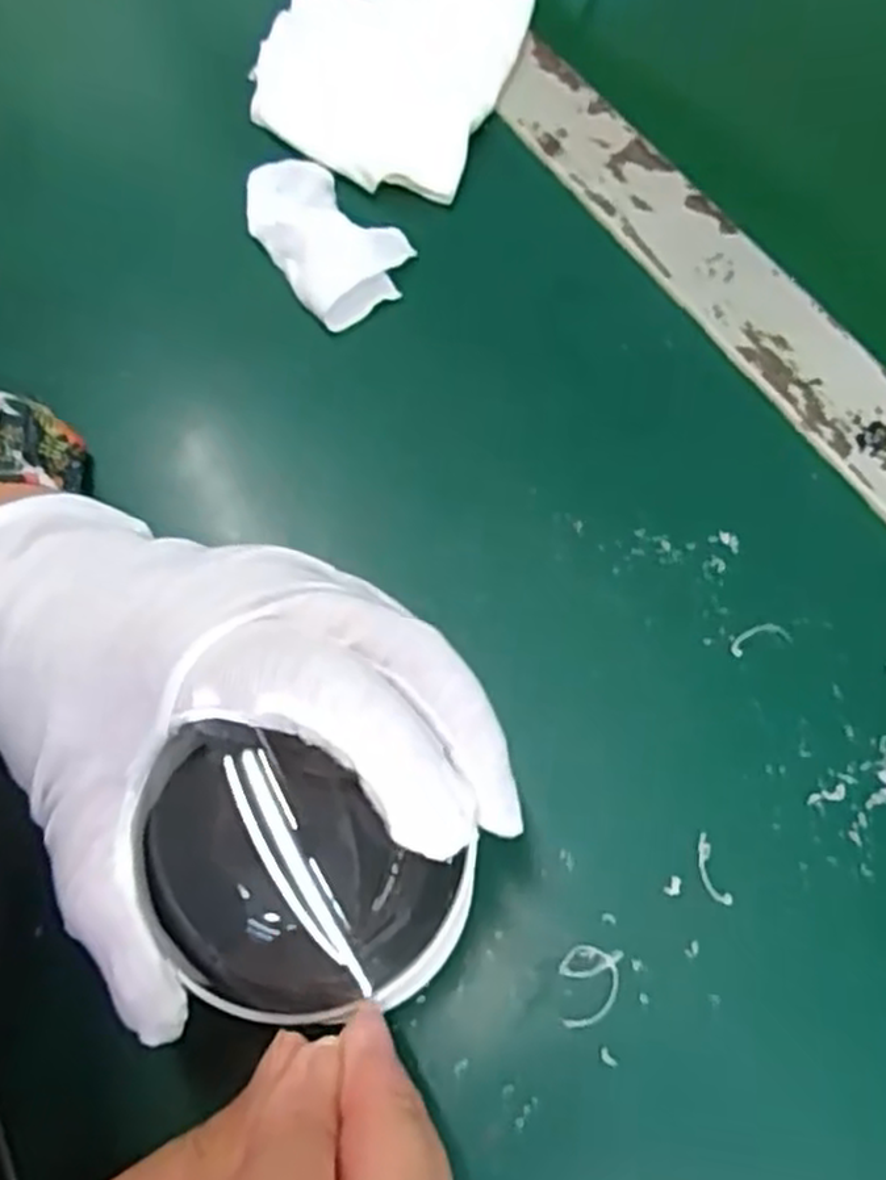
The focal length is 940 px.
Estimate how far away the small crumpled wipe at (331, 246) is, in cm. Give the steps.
Opposite edges: (264, 164), (373, 311)
Physical size: about 7.1 cm
Apparent size = sqrt((373 - 264)^2 + (311 - 164)^2) = 183 px
Depth = focal length * physical size / apparent size = 940 * 7.1 / 183 = 36.5 cm
